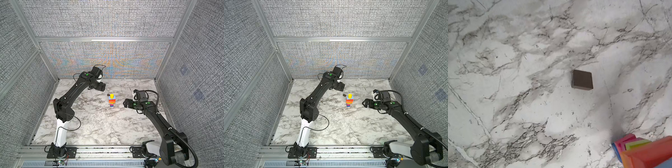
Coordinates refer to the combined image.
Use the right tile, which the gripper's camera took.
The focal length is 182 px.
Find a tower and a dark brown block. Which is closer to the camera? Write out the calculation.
Tower: pixel (660, 162), depth ~ 17.5 cm
Dark brown block: pixel (581, 79), depth ~ 28.0 cm
Compare the depths: 17.5 < 28.0
Closer to the camera: tower
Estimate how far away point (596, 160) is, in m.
0.29
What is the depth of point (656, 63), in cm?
29.9
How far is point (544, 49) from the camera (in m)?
0.29
